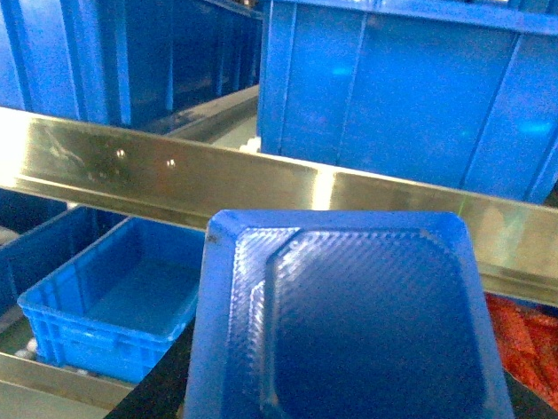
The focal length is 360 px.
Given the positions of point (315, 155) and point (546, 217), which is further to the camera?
point (315, 155)

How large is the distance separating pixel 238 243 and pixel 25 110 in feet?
1.385

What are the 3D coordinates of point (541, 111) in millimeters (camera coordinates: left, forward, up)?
(-240, 321, 90)

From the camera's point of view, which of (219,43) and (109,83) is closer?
(109,83)

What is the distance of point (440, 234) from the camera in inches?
2.53

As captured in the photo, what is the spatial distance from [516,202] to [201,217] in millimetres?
297

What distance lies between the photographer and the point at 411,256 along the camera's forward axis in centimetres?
6.4

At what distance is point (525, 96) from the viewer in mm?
319

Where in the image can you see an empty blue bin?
(111,307)

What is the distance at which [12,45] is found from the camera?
35.7 centimetres

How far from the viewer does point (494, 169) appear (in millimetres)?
353

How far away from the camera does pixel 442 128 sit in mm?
345

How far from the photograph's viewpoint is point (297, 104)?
1.209 ft

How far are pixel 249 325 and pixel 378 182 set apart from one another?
10.72 inches

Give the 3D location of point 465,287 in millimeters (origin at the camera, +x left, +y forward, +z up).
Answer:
(-33, 62, -14)

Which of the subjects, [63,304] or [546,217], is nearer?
[546,217]

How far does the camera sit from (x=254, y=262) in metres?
0.067
